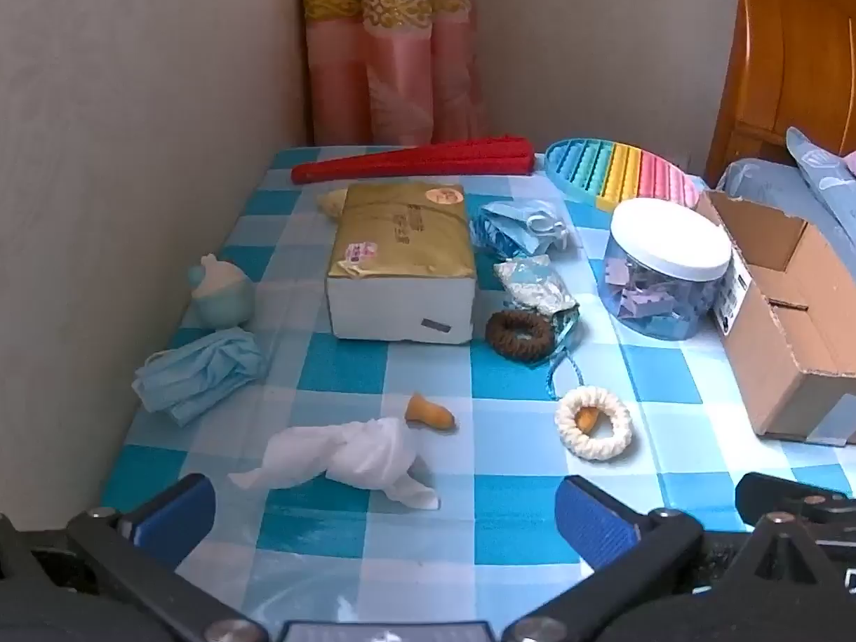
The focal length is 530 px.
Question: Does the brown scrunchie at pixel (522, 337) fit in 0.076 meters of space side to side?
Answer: yes

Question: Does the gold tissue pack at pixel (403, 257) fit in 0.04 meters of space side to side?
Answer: no

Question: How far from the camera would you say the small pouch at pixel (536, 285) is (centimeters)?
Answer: approximately 37.1 centimeters

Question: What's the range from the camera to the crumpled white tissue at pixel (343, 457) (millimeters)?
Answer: approximately 262 millimeters

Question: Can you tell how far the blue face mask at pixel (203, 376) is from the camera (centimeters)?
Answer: approximately 31.4 centimeters

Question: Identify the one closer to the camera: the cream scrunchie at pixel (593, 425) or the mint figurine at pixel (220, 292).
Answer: the cream scrunchie

